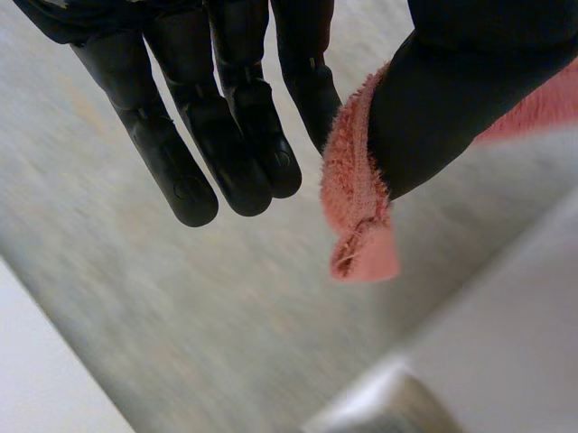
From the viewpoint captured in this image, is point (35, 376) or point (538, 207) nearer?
point (35, 376)

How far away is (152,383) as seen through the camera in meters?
0.52

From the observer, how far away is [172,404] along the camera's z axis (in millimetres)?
523

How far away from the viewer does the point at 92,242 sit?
20.75 inches

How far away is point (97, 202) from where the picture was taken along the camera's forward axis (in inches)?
20.94

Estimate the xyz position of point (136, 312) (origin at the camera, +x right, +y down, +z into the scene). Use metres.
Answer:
(-0.229, 0.139, 0.527)

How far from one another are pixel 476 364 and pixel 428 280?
0.18 metres

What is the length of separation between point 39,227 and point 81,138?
0.15 m

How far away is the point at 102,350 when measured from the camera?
1.699ft

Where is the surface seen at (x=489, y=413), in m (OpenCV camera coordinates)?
(0.191, 0.186, 0.336)

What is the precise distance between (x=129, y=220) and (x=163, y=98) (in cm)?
19.6

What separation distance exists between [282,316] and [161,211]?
246mm

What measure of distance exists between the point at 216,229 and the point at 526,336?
42.5cm

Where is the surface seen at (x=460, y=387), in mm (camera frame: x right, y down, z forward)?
(191, 189, 394)

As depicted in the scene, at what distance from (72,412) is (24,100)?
0.46 m

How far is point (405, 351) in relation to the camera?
540 mm

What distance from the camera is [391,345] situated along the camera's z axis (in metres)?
0.56

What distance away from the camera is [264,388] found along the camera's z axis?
538 millimetres

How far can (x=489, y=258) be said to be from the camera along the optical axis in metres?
0.59
